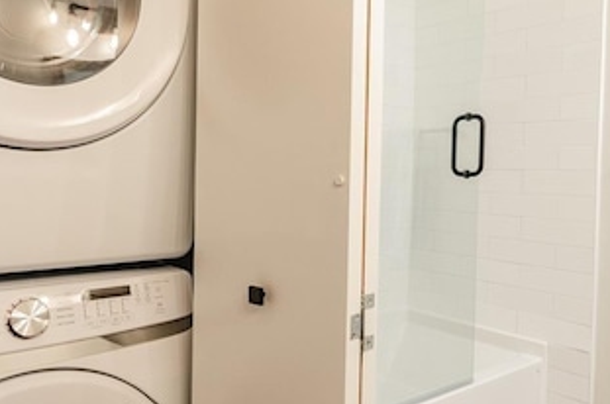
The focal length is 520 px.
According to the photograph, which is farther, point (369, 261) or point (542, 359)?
point (542, 359)

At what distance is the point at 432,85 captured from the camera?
7.51ft

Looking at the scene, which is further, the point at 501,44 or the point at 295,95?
the point at 501,44

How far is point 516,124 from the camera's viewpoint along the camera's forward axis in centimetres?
218

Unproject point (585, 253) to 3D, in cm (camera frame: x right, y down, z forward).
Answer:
(102, 18, 202)

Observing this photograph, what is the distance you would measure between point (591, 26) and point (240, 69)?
1.66 metres

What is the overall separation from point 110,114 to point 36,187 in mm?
169

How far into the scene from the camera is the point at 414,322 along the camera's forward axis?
221 cm

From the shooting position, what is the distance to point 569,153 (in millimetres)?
2038

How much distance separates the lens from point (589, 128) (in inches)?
78.0

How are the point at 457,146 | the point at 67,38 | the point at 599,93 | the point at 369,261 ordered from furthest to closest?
the point at 457,146 > the point at 599,93 > the point at 67,38 > the point at 369,261

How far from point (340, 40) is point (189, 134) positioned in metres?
0.41

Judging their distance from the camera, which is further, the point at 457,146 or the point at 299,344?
the point at 457,146

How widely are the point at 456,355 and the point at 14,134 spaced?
1.75 metres

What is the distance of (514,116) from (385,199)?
0.63 m

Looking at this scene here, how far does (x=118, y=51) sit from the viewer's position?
885 mm

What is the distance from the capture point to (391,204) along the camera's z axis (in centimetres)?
215

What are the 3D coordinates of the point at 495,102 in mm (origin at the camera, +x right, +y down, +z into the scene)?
(787, -425, 2231)

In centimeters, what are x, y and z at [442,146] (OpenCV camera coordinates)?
(59, -25, 231)

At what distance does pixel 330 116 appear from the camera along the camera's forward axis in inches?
28.3

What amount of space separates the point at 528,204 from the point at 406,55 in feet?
2.60

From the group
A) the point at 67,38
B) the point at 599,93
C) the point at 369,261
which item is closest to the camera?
the point at 369,261

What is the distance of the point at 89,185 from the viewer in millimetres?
868
